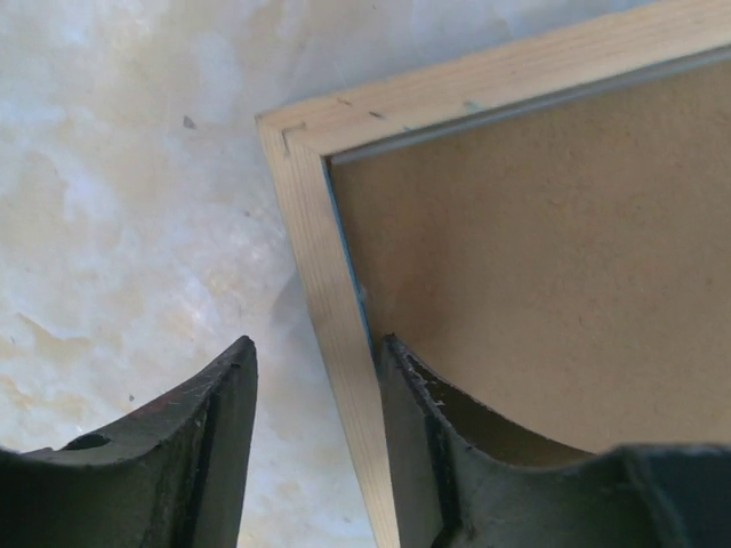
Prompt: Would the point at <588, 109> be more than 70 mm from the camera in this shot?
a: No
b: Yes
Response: b: Yes

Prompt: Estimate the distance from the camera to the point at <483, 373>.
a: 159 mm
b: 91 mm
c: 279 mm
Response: a: 159 mm

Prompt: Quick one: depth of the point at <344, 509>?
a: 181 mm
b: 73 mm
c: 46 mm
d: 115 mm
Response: a: 181 mm

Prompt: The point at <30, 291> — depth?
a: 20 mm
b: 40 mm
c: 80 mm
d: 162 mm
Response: d: 162 mm

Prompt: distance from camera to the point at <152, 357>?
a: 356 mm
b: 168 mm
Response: b: 168 mm

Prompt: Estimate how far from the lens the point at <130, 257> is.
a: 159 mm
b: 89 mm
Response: a: 159 mm

